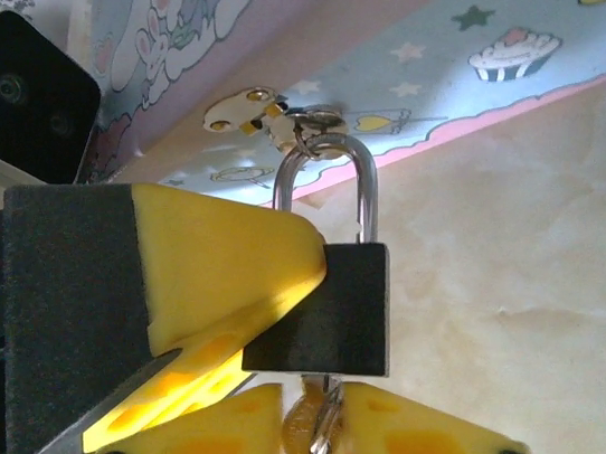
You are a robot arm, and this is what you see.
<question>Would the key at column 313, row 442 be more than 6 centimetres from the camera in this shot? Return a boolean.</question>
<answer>true</answer>
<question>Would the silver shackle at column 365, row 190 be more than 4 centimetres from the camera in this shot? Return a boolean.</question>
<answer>true</answer>
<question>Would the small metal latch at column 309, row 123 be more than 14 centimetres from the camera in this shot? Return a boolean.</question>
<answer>false</answer>
